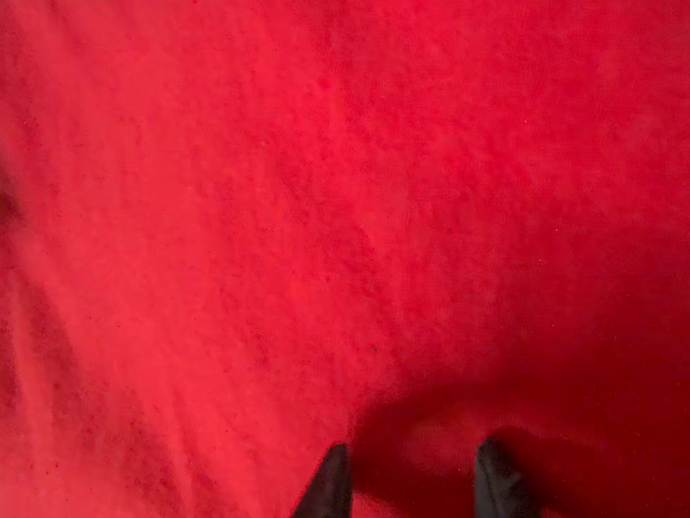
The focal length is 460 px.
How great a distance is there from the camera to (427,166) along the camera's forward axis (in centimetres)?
9.8

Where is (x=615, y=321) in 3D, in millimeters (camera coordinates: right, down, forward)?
(53, 11, 83)

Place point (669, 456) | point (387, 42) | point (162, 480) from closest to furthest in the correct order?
point (669, 456) < point (387, 42) < point (162, 480)

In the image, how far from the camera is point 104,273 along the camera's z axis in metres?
0.151

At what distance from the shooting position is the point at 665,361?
3.11 inches

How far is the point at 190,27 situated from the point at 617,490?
15.0 centimetres

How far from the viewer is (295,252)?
0.114 meters

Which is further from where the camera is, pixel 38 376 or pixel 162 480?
pixel 38 376

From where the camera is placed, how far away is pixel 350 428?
113 mm

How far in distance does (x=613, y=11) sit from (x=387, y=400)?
90 millimetres

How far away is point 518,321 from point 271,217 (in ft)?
0.206

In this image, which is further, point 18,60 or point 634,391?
point 18,60

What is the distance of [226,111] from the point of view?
126mm

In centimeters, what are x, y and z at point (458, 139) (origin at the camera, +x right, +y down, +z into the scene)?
(2.5, -2.4, 9.5)

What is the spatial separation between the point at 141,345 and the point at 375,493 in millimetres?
77

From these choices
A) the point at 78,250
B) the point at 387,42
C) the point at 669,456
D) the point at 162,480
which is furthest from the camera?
the point at 78,250

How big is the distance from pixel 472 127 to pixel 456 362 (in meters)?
0.048

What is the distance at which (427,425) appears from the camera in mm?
103

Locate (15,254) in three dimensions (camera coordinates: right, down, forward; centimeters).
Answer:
(-11.0, -0.3, 17.7)

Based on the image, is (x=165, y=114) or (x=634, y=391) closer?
(x=634, y=391)

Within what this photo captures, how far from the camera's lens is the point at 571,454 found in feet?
0.285

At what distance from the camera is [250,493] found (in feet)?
0.415
